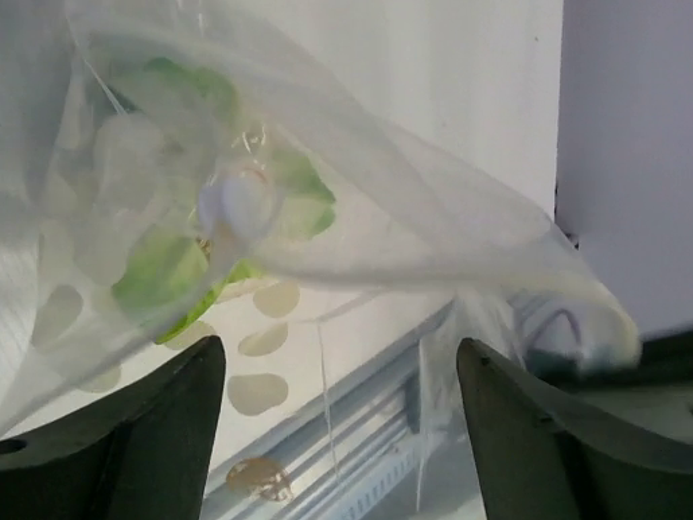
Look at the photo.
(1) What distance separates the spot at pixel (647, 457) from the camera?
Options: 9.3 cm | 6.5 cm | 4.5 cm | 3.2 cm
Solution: 6.5 cm
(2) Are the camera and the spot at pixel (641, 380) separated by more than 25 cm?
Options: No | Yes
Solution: No
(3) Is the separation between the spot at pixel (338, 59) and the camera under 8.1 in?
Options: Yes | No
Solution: No
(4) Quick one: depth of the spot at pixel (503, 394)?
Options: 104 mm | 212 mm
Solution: 104 mm
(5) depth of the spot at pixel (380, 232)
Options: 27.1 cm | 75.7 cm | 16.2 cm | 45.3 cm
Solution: 45.3 cm
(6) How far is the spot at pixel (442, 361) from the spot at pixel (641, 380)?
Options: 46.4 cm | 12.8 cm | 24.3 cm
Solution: 46.4 cm
